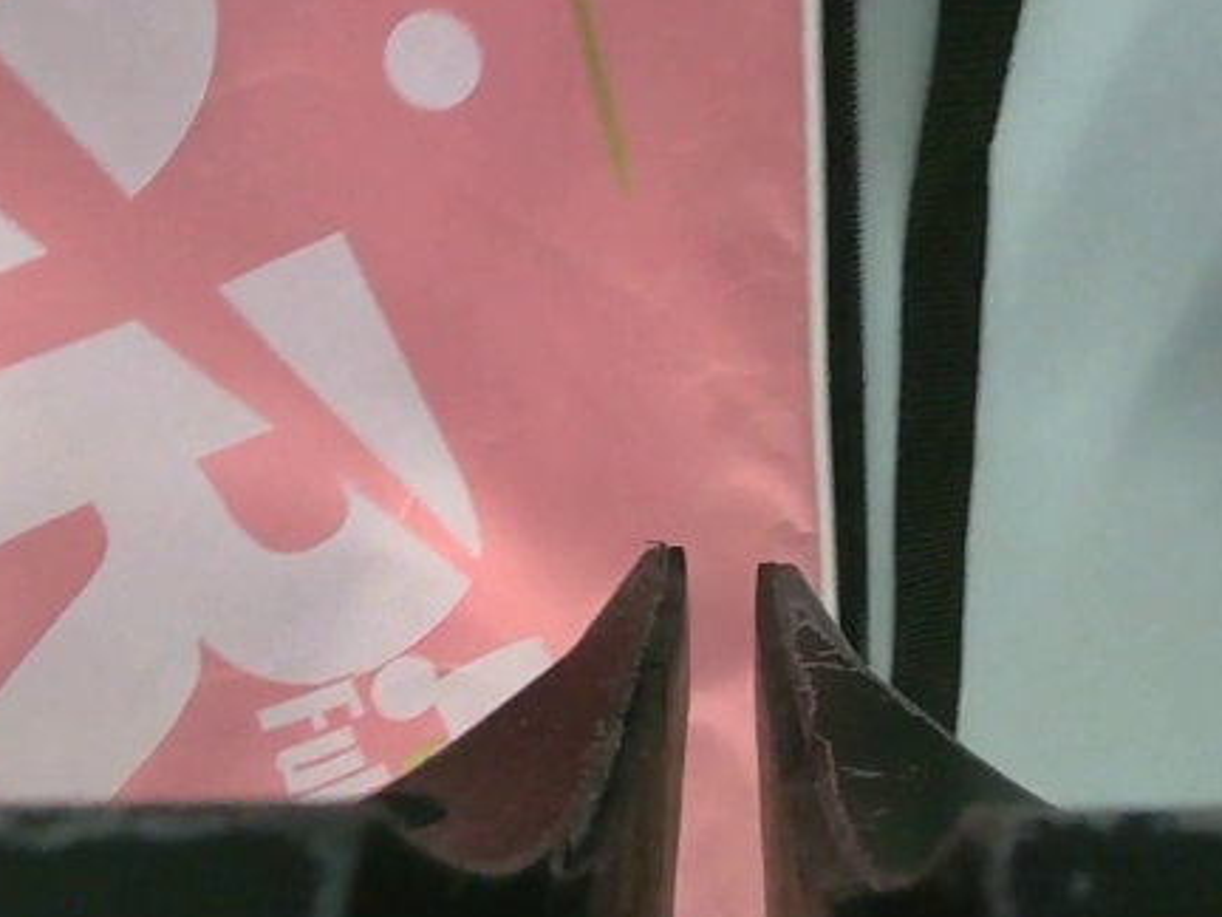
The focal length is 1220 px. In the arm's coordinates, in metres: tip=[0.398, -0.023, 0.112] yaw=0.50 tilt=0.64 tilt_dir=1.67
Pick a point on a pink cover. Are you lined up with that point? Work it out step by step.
Pink cover: at (168, 182)
Where the gripper would land, going straight down: (578, 393)
Offset right in the image ~ -0.069 m
Offset up in the image ~ 0.042 m
Image right, in the arm's axes = (cos(yaw), sin(yaw)) = (cos(0.50), sin(0.50)) = (0.878, 0.479)
Image up, in the arm's axes = (-sin(yaw), cos(yaw)) = (-0.479, 0.878)
Move = offset right * image right + offset up * image up = -0.069 * (0.878, 0.479) + 0.042 * (-0.479, 0.878) = (-0.081, 0.004) m
Goal = tip + move = (0.398, -0.023) + (-0.081, 0.004) = (0.317, -0.019) m
Length of the move = sqrt((-0.081)**2 + 0.004**2) = 0.081 m
Lined up (within 0.02 m)? 0.081 >= 0.02, so no
